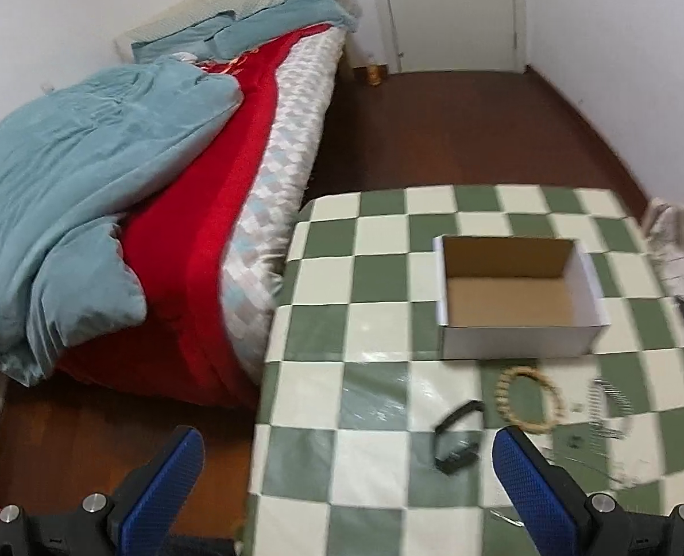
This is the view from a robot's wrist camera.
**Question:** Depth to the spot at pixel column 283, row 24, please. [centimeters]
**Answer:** Maybe 143.6 centimeters.

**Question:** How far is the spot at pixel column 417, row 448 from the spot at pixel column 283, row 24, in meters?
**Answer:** Looks like 1.888 meters.

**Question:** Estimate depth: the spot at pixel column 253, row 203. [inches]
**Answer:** Estimated at 22.5 inches.

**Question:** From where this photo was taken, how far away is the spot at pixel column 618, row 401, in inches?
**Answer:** It's 11.1 inches away.

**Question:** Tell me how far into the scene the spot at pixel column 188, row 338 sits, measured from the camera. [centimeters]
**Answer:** Somewhere near 50.4 centimeters.

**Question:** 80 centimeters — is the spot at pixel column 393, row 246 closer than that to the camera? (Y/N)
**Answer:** Y.

